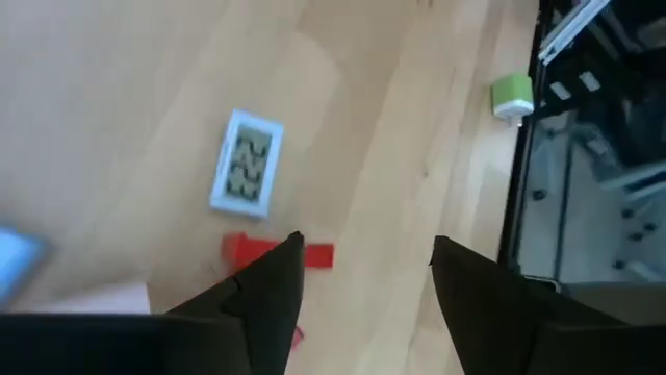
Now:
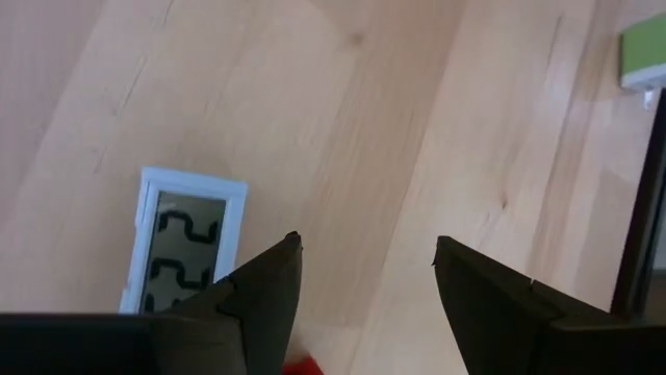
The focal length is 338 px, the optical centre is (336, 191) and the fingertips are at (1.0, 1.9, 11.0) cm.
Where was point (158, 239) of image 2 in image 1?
[236, 152]
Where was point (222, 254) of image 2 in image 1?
[268, 166]
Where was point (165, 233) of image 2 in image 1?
[240, 149]
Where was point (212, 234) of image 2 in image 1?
[263, 153]
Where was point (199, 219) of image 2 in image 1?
[257, 143]
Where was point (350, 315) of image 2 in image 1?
[333, 223]
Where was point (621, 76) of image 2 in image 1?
[493, 108]
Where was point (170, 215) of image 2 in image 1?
[243, 139]
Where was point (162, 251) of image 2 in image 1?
[237, 159]
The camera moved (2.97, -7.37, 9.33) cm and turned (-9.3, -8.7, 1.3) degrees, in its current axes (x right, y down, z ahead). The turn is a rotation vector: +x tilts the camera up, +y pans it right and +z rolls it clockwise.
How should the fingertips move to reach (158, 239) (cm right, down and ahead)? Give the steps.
In image 1: (236, 152)
Lens distortion: small
Without the rotation = (236, 152) rotated by (9.3, 8.7, -1.3) degrees = (286, 99)
Disparity in y = 99 - 239 = -140 px
Pixels from centre = 99 - 191 = -92 px
Depth = (focal length * move down - pixels from centre * move ahead) / disparity = (338 * (-7.37) - (-92) * 9.33) / (-140) = (-2491.06 - (-858.36)) / (-140) = -1632.7 / (-140) = 11.7 cm
Right of the camera = (x - centre x) * depth / focal length = (158 - 336) * 11.7 / 338 = -6.2 cm
Down from the camera = (y - centre y) * depth / focal length = (239 - 191) * 11.7 / 338 = 1.7 cm
Offset = (right, down, depth) - fingertips = (-6.2, 1.7, 11.7) - (1.0, 1.9, 11.0) = (-7.2, -0.2, 0.7) cm
Would closing now pinch that exact spot? no
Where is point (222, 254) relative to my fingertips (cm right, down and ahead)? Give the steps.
In image 1: (268, 166)
Lens distortion: small
Without the rotation = (268, 166) rotated by (9.3, 8.7, -1.3) degrees = (318, 112)
Disparity in y = 112 - 254 = -142 px
Pixels from centre = 112 - 191 = -79 px
Depth = (focal length * move down - pixels from centre * move ahead) / disparity = (338 * (-7.37) - (-79) * 9.33) / (-142) = (-2491.06 - (-737.07)) / (-142) = -1753.99 / (-142) = 12.4 cm
Right of the camera = (x - centre x) * depth / focal length = (222 - 336) * 12.4 / 338 = -4.2 cm
Down from the camera = (y - centre y) * depth / focal length = (254 - 191) * 12.4 / 338 = 2.3 cm
Offset = (right, down, depth) - fingertips = (-4.2, 2.3, 12.4) - (1.0, 1.9, 11.0) = (-5.2, 0.4, 1.4) cm
Would closing now pinch that exact spot? no
